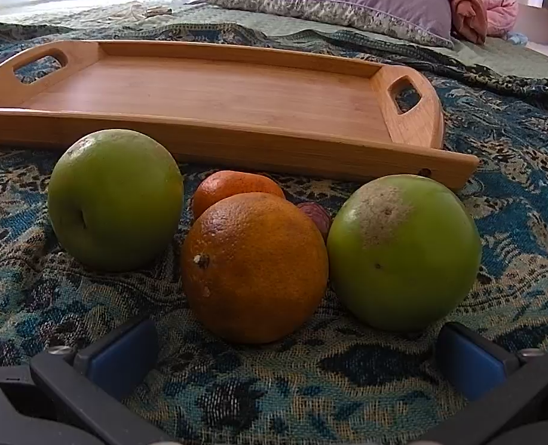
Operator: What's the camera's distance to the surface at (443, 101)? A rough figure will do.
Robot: It's roughly 43 centimeters from the lens.
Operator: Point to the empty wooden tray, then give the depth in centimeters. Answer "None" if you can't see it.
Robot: (207, 95), 35 centimeters
